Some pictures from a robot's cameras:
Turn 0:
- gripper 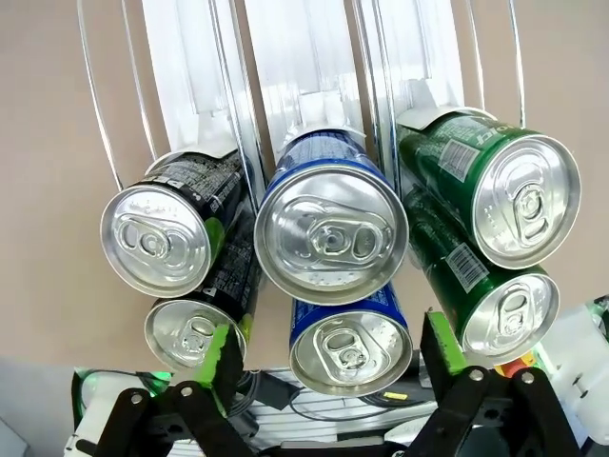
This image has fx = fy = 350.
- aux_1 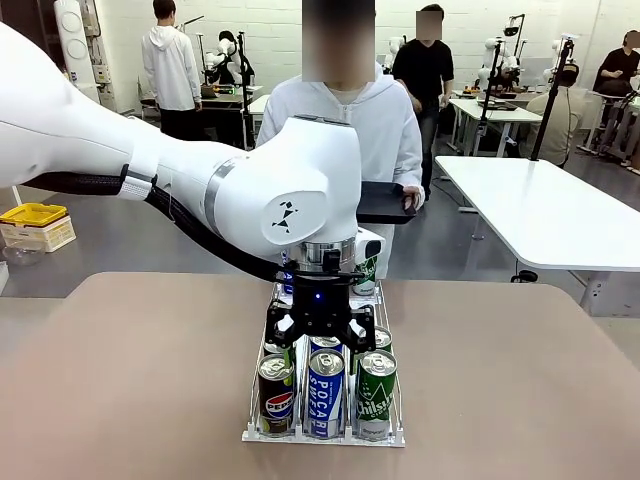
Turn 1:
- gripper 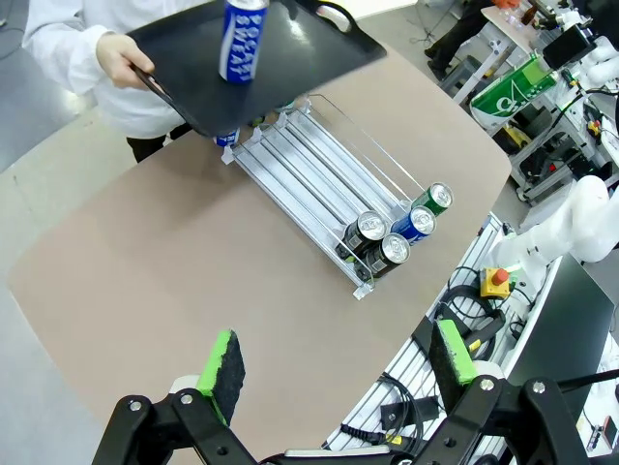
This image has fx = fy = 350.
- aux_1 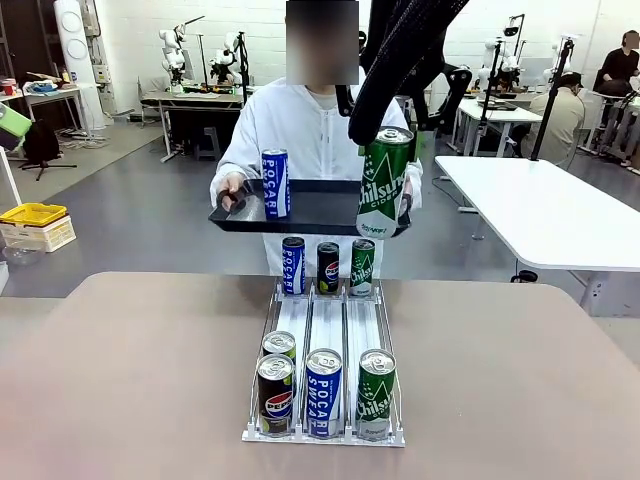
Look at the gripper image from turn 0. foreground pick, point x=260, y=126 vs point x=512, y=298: point x=512, y=298
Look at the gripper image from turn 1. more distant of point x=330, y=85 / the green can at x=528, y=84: point x=330, y=85
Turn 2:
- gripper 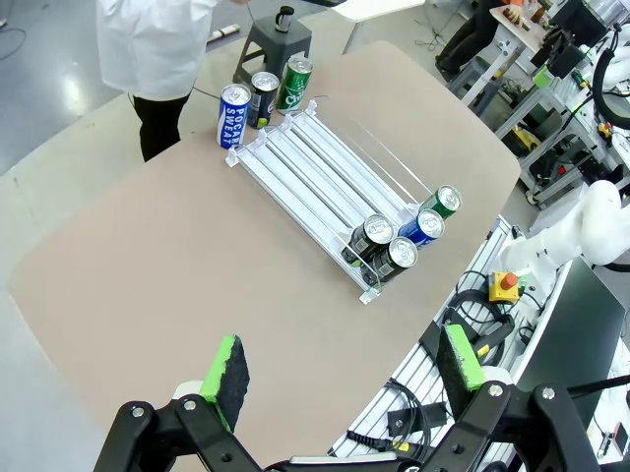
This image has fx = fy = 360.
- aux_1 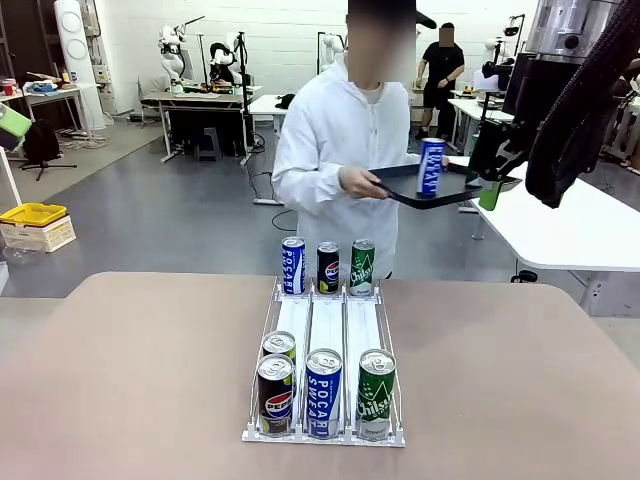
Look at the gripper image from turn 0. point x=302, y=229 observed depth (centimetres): 11.3
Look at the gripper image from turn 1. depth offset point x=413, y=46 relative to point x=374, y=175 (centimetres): 180.4
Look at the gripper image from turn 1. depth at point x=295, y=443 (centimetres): 50.6
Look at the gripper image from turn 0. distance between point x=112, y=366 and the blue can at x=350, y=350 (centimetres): 34.5
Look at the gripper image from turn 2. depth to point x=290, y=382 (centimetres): 54.6
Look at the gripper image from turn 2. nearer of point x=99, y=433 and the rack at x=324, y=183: rack at x=324, y=183
